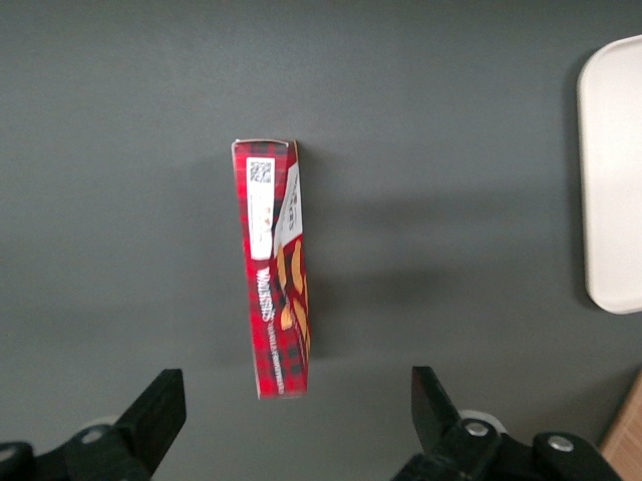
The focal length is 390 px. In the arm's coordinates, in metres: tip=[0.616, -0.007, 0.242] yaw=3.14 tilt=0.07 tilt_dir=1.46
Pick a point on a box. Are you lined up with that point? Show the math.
Box: at (273, 272)
Going straight down, the gripper lands at: (312, 241)
Offset right in the picture ≈ -0.027 m
Offset up in the picture ≈ -0.001 m
Picture right, in the arm's axes = (cos(yaw), sin(yaw)) = (cos(3.14), sin(3.14)) = (-1.000, 0.002)
Picture up, in the arm's axes = (-sin(yaw), cos(yaw)) = (-0.002, -1.000)
Move = offset right × picture right + offset up × picture up = -0.027 × (-1.000, 0.002) + (-0.001) × (-0.002, -1.000) = (0.027, 0.001) m
New position = tip + move = (0.616, -0.007) + (0.027, 0.001) = (0.643, -0.006) m
Length of the move = √(0.027² + 0.001²) = 0.027 m
Lined up (within 0.02 m)? 0.027 ≥ 0.02, so no
